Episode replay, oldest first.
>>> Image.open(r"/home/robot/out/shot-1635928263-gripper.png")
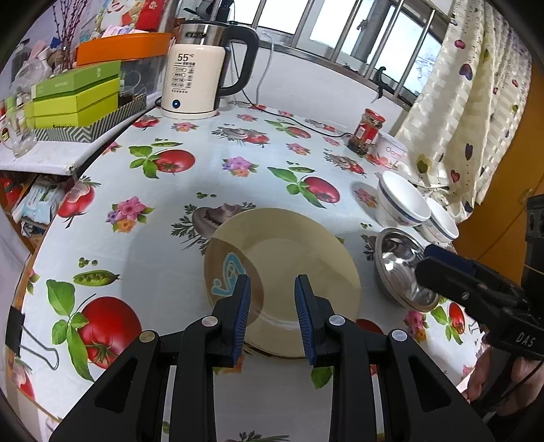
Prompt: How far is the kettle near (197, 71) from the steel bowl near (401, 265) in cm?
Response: Roughly 51.7 cm.

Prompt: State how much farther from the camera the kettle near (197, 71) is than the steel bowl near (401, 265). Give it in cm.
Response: Roughly 5.2 cm.

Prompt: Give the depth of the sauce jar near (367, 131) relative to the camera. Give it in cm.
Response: Roughly 49.2 cm.

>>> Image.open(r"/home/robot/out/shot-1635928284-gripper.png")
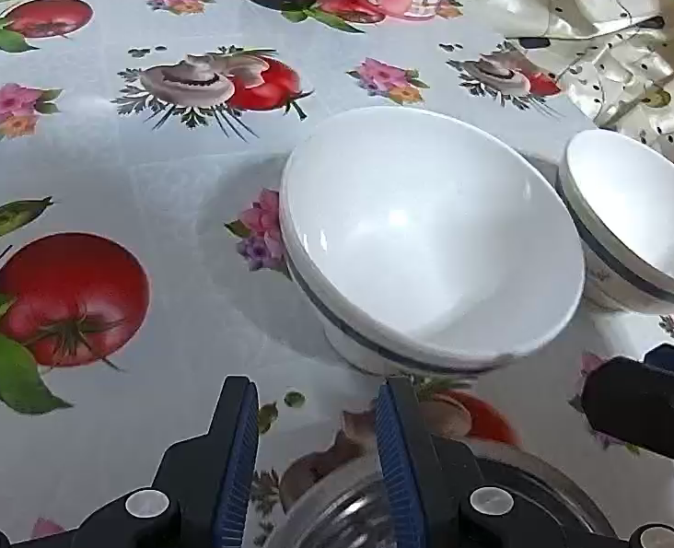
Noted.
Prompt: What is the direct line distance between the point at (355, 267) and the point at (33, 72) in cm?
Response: Roughly 23.8 cm.

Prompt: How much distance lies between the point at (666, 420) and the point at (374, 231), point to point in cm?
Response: Roughly 14.0 cm.

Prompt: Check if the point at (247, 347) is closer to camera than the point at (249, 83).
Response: Yes.

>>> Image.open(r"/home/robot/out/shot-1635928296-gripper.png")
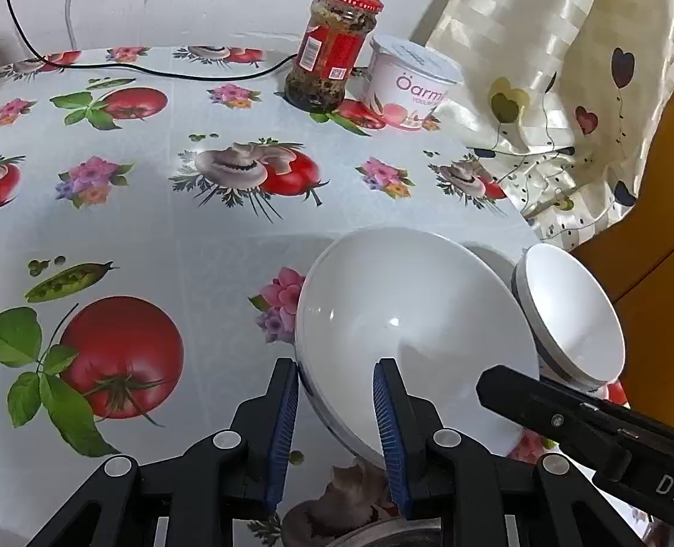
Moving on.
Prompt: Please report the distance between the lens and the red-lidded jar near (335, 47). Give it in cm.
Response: Roughly 29.8 cm.

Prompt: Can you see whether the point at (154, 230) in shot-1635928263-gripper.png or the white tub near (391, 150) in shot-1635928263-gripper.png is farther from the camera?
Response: The white tub near (391, 150) in shot-1635928263-gripper.png.

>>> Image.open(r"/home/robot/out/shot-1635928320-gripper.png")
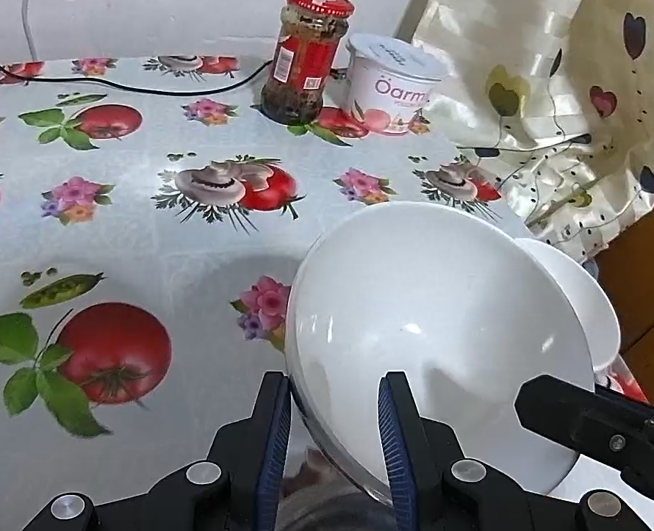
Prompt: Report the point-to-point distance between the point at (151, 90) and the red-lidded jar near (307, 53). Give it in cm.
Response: Roughly 17.1 cm.

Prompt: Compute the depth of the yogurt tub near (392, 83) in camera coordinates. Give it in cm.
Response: Roughly 43.9 cm.

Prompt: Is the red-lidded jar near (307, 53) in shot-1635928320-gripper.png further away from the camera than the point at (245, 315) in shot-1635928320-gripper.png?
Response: Yes.

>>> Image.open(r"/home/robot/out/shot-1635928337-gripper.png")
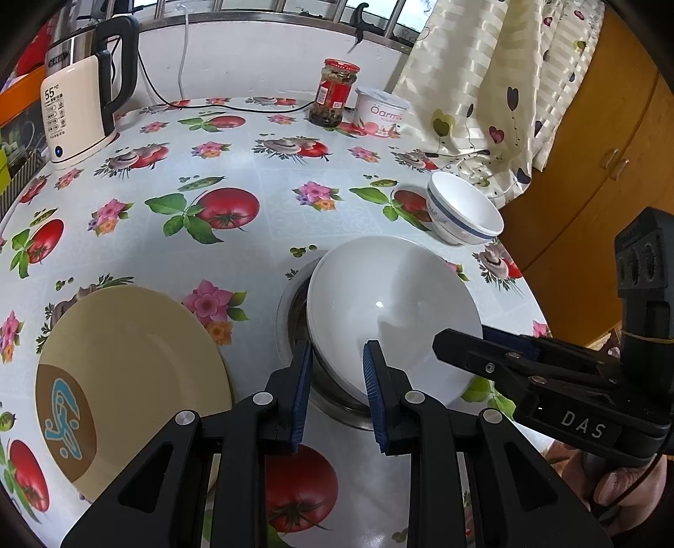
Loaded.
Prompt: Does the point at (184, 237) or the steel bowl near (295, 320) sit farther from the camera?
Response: The point at (184, 237).

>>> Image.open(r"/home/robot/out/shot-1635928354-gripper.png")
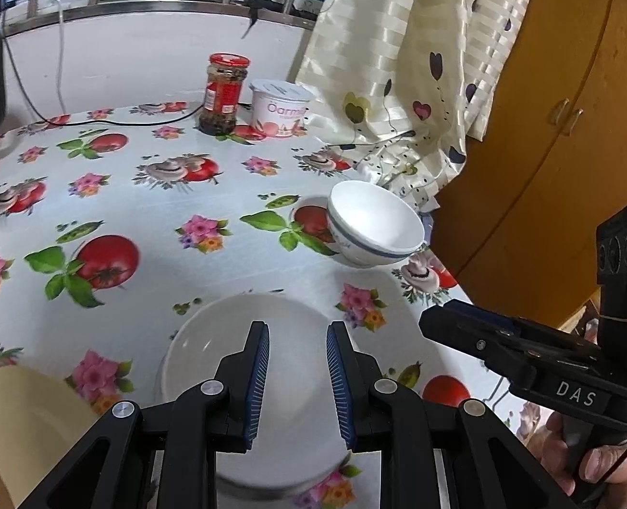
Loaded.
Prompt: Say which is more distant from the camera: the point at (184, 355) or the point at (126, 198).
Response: The point at (126, 198).

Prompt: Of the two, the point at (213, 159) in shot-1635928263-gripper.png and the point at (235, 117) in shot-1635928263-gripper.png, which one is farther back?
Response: The point at (235, 117) in shot-1635928263-gripper.png.

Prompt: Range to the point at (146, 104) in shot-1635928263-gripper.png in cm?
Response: Roughly 42.5 cm.

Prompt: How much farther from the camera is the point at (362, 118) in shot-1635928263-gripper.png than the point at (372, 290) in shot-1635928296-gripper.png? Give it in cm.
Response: 32.9 cm.

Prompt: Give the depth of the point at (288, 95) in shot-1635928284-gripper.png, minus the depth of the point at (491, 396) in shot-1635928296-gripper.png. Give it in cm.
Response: 20.3 cm.

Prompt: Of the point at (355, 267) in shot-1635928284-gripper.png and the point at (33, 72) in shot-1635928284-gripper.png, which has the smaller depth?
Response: The point at (355, 267) in shot-1635928284-gripper.png.

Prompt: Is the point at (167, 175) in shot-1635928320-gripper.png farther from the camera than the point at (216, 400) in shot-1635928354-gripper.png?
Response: Yes.

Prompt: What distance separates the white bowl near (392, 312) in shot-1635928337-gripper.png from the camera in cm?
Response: Roughly 17.5 cm.

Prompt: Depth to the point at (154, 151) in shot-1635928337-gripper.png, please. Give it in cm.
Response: Roughly 27.1 cm.

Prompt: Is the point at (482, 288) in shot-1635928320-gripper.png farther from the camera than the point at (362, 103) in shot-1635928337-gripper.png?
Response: No.

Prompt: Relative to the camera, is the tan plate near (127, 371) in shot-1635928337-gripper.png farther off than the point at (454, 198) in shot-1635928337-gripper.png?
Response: No.

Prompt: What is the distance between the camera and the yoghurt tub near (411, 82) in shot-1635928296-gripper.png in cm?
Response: Roughly 34.9 cm.

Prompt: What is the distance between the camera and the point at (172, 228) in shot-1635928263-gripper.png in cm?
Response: Roughly 21.0 cm.

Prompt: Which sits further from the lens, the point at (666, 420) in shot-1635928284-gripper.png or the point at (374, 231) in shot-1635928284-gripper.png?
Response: The point at (374, 231) in shot-1635928284-gripper.png.

